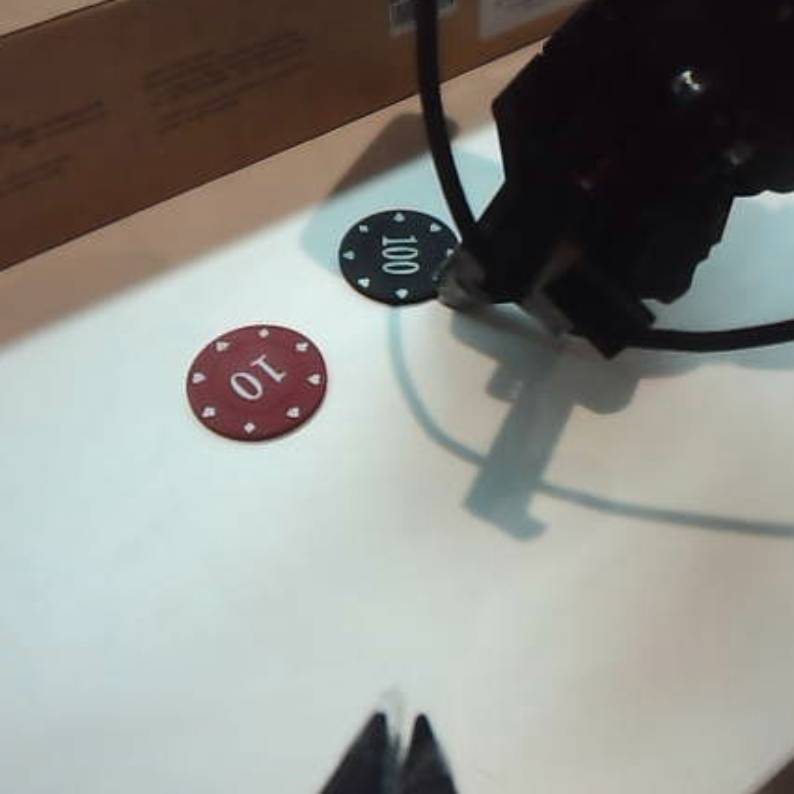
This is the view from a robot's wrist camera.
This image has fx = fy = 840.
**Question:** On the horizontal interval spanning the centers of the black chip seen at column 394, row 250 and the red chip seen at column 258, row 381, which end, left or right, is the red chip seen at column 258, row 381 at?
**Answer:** left

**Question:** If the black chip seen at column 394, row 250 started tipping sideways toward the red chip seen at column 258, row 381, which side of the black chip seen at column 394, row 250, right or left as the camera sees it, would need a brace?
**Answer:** left

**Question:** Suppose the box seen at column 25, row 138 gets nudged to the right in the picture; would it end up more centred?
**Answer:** yes

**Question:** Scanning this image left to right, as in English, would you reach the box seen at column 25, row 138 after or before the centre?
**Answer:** before

